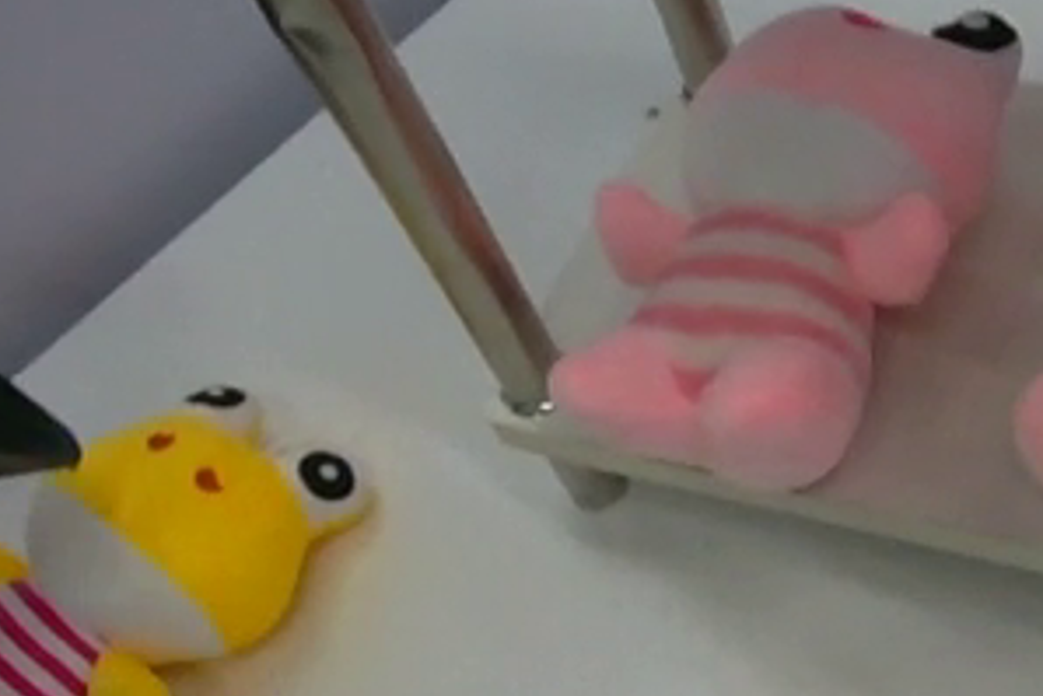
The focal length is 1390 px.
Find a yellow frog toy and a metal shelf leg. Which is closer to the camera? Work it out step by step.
Yellow frog toy: at (173, 540), depth ≈ 51.0 cm
Metal shelf leg: at (390, 113), depth ≈ 38.9 cm
Comparison: 38.9 < 51.0
Answer: metal shelf leg
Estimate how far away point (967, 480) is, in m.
0.431
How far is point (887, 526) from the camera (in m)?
0.440
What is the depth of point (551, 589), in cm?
53.5
